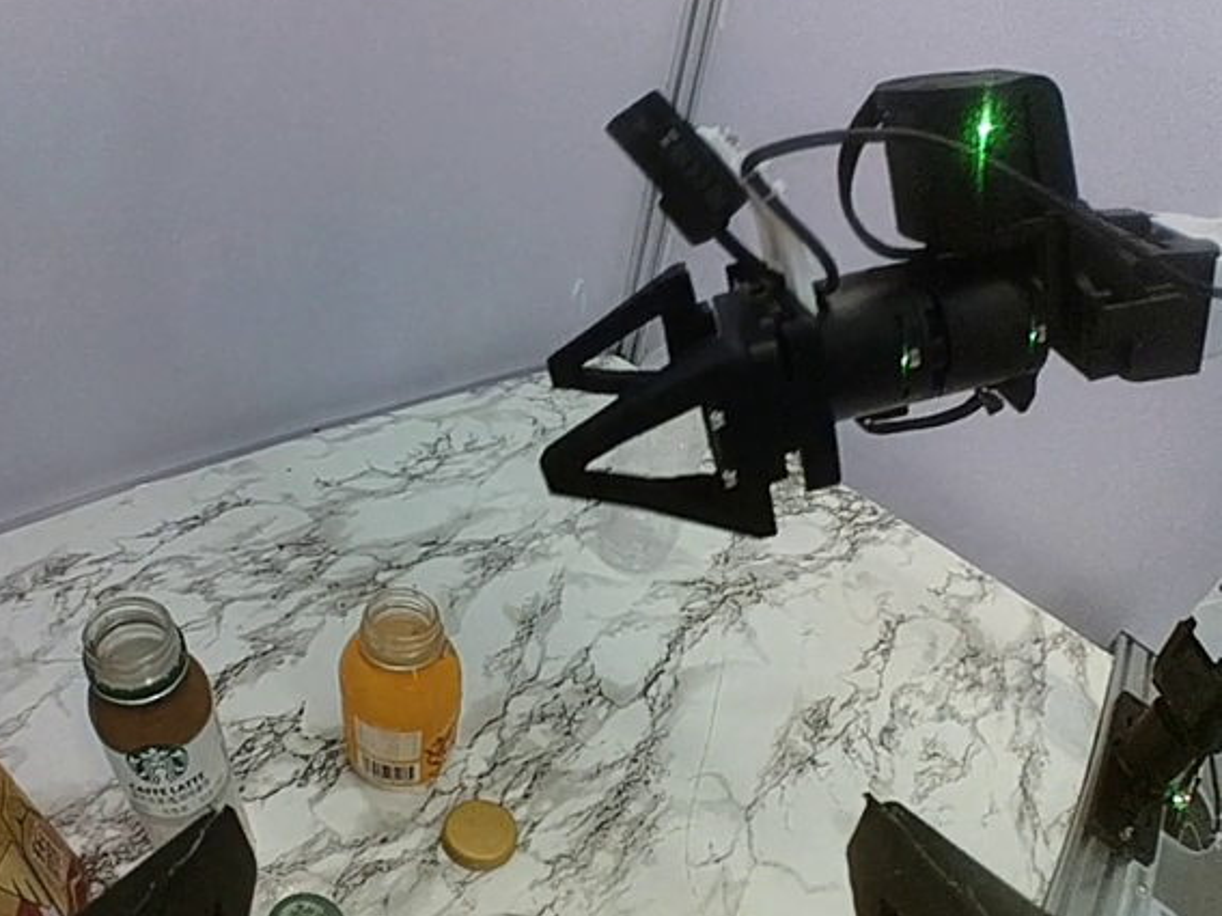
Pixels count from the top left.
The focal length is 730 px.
Cutting the photo along a vertical line between the amber tea bottle at (11, 889) and the orange juice bottle at (399, 662), which half, right or left, would the orange juice bottle at (399, 662) end up in? right
Would the orange juice bottle at (399, 662) need a longer hook than the amber tea bottle at (11, 889) to pull it in to the camera? yes
If this picture were rotated 180 degrees, would the orange juice bottle at (399, 662) end up to the left or right of the amber tea bottle at (11, 889)? left
With a gradient filter shading the upper part of the frame, which of the amber tea bottle at (11, 889) or the orange juice bottle at (399, 662) receives heavier shading? the orange juice bottle
If someone said the orange juice bottle at (399, 662) is farther from the camera than the amber tea bottle at (11, 889), would they be right or wrong? right
